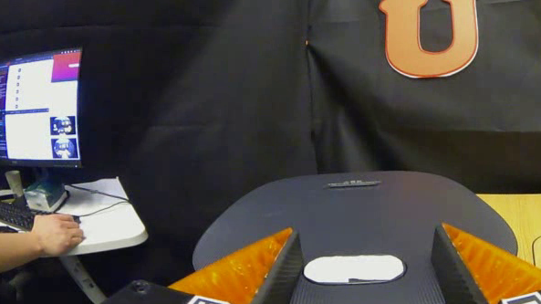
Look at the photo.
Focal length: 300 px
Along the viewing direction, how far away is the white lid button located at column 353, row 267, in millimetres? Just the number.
140
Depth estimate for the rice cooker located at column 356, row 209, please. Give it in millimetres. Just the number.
207
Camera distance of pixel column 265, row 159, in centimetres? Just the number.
93.0
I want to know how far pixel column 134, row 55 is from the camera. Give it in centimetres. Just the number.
73.8
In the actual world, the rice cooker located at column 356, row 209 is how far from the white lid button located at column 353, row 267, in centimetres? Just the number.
7.4
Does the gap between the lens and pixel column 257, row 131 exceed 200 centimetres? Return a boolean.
False
